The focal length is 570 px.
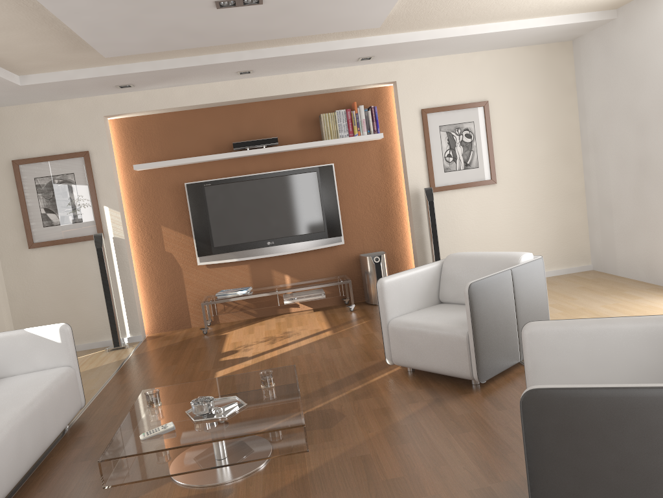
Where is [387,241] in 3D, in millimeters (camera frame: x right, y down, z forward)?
(626, -83, 6418)

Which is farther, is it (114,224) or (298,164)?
(298,164)

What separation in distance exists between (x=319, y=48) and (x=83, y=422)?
355 cm

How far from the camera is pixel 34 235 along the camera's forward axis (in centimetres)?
575

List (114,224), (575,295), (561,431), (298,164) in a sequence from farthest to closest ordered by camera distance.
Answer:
(298,164)
(114,224)
(575,295)
(561,431)

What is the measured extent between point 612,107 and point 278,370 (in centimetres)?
437

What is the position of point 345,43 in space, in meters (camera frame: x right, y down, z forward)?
(0.12, -1.83, 5.13)

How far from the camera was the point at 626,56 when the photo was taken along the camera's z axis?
5.34 m

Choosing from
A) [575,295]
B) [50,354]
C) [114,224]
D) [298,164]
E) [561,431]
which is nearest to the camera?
[561,431]

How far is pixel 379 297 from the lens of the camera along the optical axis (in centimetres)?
389

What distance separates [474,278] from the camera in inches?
158

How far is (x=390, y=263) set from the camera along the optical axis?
6448 millimetres

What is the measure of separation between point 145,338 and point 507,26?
4721 mm

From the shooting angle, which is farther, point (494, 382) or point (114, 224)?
point (114, 224)

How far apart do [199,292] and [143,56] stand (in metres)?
2.54

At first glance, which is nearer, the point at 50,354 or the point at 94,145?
the point at 50,354

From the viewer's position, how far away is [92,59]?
4681 millimetres

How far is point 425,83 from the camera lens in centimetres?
605

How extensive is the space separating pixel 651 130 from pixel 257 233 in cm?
390

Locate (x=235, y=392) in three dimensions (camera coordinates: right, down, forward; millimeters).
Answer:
(-517, 771, 3086)

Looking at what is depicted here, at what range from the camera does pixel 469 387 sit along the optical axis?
3505 mm

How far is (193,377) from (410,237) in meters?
3.01

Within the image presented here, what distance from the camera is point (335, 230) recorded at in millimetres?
6247
